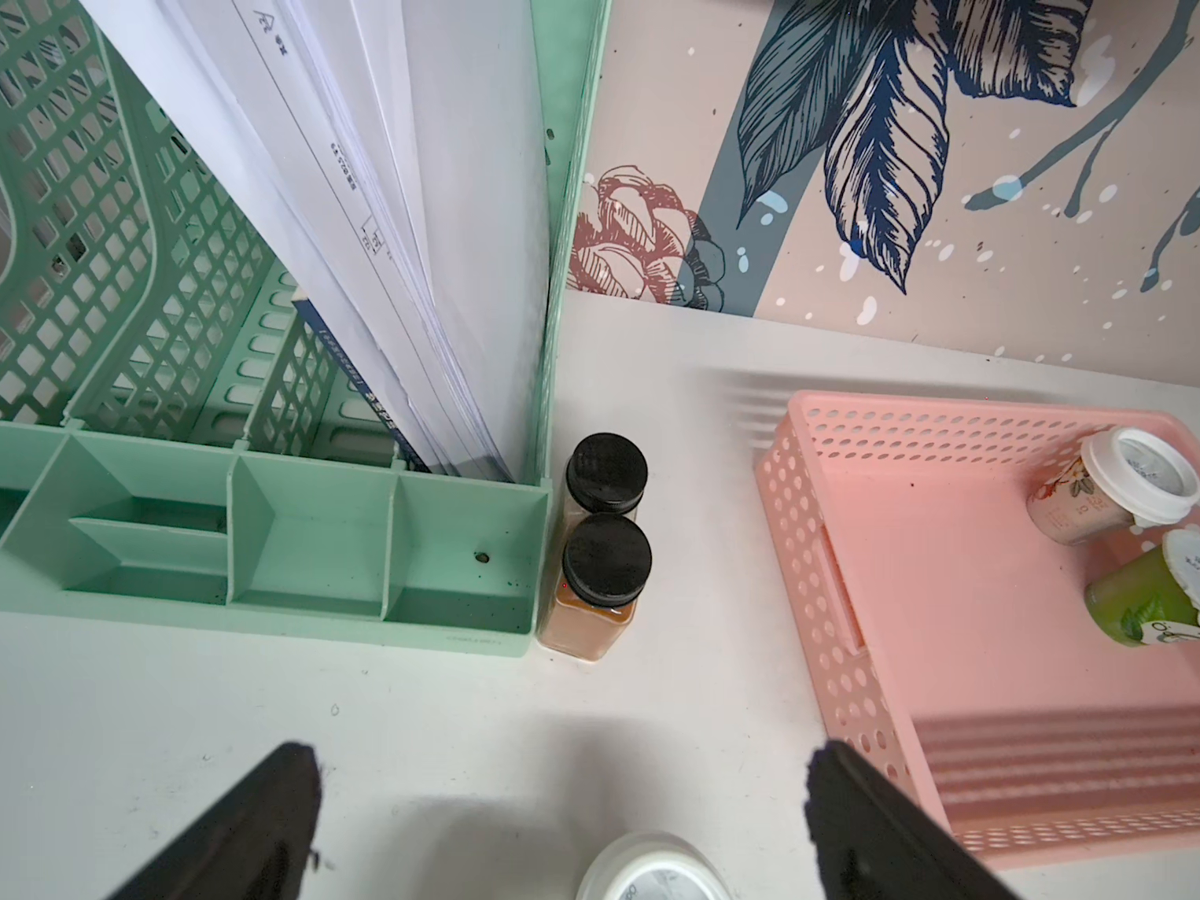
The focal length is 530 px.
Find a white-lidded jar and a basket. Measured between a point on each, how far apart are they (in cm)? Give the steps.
White-lidded jar: pixel (1131, 483), depth ~ 36.7 cm
Basket: pixel (1069, 745), depth ~ 35.0 cm
Offset in the image plane ~ 17.2 cm
Depth offset = 36.7 - 35.0 = 1.7 cm
Total distance = sqrt(offset in the image plane**2 + depth offset**2) = sqrt(17.2**2 + 1.7**2) = 17.3 cm
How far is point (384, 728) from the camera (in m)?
0.30
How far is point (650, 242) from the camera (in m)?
0.48
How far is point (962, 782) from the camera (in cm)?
32.7
